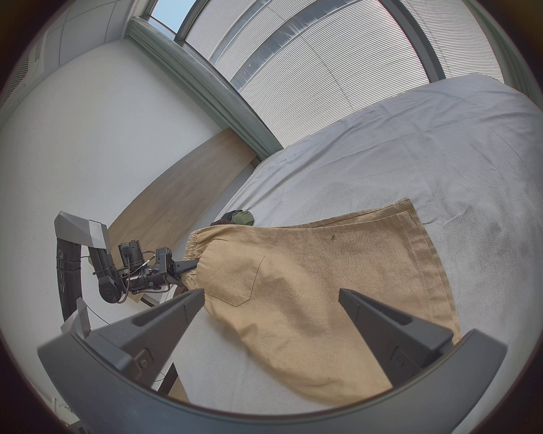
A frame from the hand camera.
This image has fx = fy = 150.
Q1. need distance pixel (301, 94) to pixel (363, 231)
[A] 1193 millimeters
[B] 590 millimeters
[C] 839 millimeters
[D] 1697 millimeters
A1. A

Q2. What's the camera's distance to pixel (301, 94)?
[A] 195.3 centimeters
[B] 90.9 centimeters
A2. B

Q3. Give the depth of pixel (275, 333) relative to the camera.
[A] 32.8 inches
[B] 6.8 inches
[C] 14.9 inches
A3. B

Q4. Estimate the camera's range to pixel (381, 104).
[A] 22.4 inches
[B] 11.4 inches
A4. A

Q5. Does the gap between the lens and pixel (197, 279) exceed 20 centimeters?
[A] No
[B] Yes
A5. B

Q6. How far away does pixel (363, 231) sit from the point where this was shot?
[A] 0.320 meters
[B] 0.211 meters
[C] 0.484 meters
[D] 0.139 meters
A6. B

